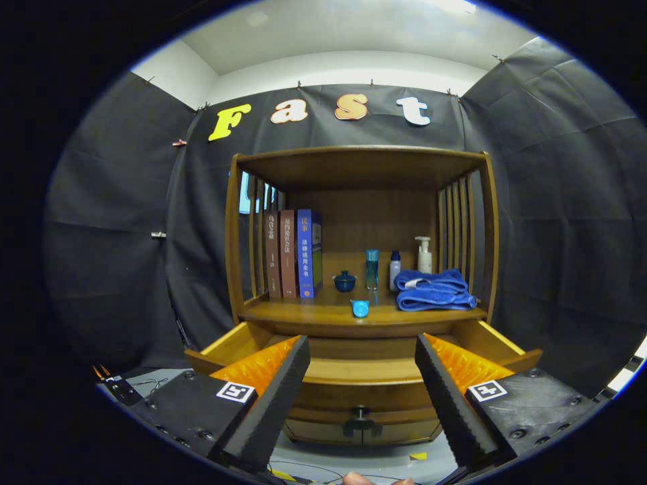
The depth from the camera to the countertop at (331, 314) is 0.448 metres.
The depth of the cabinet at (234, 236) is 0.439 metres.
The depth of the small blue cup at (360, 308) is 0.421 metres.
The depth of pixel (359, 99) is 1.062 metres.
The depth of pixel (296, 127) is 1.097 metres.
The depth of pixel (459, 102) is 0.983 metres.
